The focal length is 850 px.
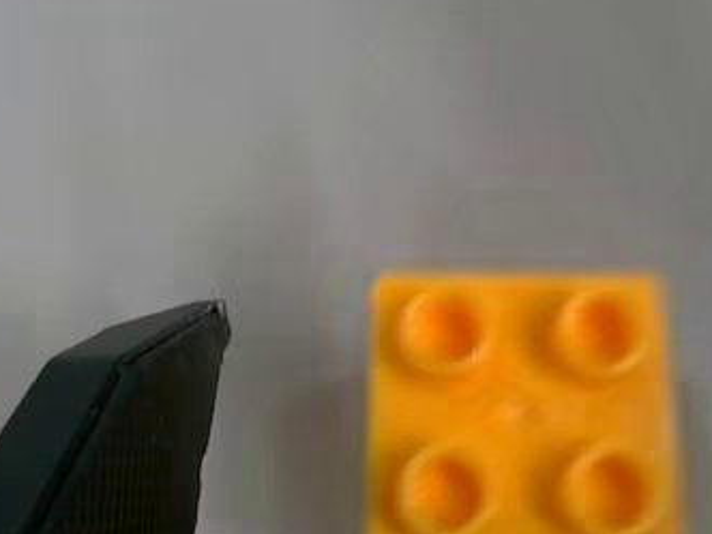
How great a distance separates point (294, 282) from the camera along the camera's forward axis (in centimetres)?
12.7

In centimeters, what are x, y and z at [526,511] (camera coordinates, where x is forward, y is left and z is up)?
(9.1, -1.9, -2.7)

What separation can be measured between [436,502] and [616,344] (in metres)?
0.028

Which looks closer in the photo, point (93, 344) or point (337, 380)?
point (93, 344)

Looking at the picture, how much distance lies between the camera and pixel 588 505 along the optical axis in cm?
9.2

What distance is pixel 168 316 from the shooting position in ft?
0.320

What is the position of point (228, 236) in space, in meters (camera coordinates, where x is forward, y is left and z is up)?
(0.131, 0.019, 0.005)

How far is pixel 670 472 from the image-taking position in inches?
3.57

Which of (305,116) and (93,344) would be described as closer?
(93,344)

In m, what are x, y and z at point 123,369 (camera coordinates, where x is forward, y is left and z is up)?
(0.076, 0.020, -0.009)

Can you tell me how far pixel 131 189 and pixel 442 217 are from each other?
0.159ft

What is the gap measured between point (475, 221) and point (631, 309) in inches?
1.48

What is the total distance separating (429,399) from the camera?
96 mm

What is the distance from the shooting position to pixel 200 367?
0.315ft

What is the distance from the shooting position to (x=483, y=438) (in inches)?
3.71

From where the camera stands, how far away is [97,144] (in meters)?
0.139

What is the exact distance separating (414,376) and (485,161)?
49mm

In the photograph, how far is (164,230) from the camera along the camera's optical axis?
0.132 m

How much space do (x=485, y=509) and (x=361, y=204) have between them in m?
0.057

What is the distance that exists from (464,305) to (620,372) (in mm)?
20
